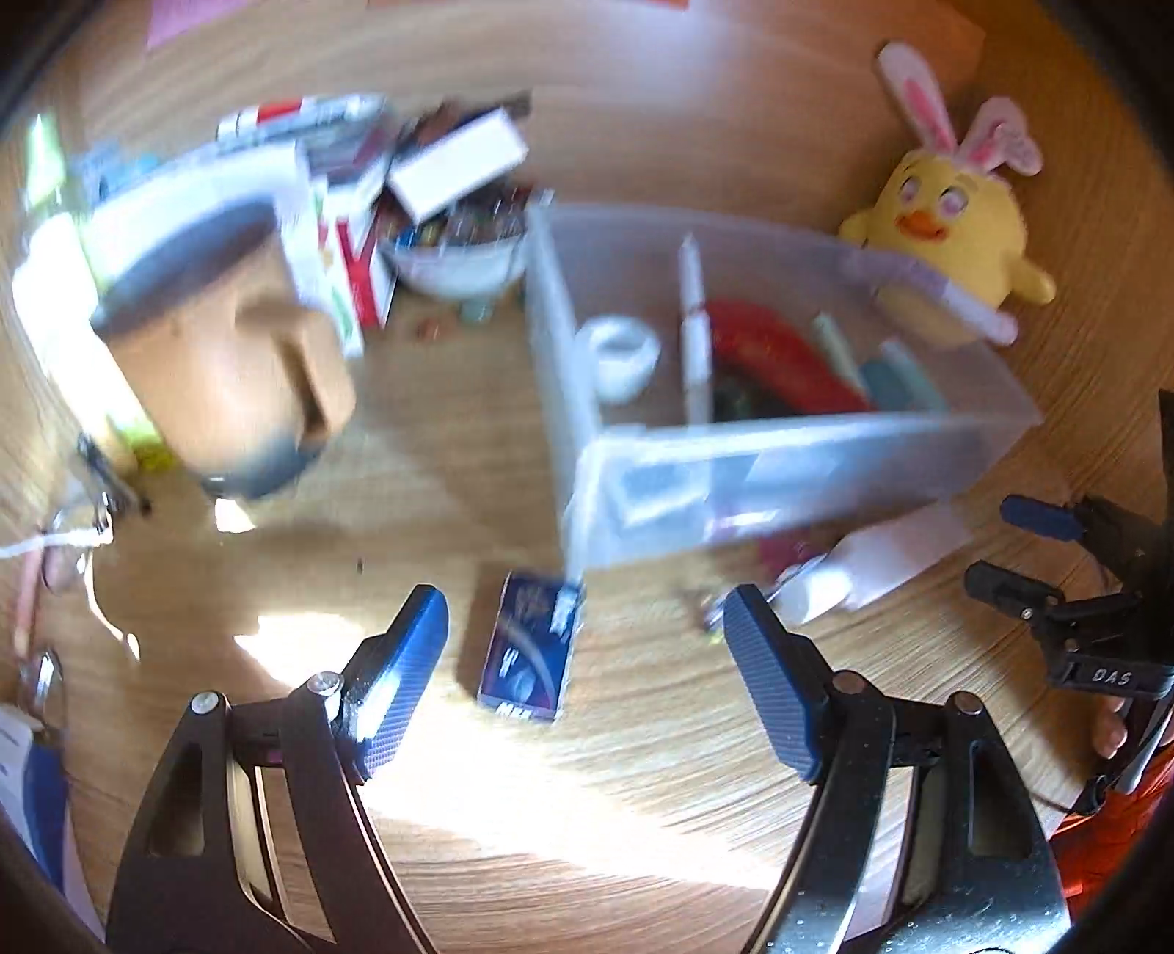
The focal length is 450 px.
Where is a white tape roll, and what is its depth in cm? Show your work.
Pixel: (617, 346)
Edges: (605, 315), (638, 393)
Apparent span = √((638 - 605)² + (393 - 315)²) = 85 px
True span ≈ 4.2 cm
Depth = focal length × true span / apparent span = 450 × 4.2 / 85 = 22.2 cm
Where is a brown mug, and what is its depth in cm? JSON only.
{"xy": [238, 372], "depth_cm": 12.2}
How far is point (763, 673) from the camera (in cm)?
8.4
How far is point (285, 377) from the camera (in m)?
0.143
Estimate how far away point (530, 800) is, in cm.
11.5
